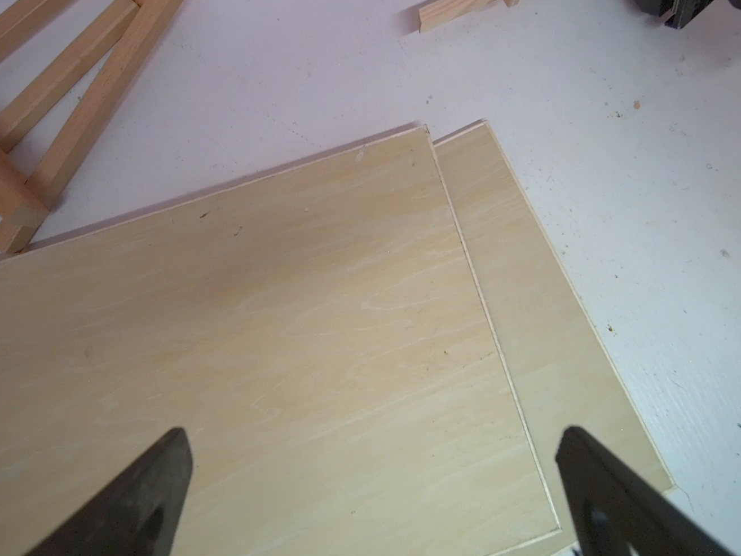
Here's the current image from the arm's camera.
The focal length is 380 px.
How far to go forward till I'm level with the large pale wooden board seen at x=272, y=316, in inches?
7.2 in
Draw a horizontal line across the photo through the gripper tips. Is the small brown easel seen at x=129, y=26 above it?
yes
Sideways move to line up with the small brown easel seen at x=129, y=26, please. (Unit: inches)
8.3 in left
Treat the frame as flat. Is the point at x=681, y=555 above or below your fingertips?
below
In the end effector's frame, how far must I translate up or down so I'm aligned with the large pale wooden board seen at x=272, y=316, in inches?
4.1 in down
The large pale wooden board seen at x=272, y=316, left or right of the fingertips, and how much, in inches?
3.2 in left
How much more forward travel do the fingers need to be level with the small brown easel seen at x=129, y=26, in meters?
0.305 m
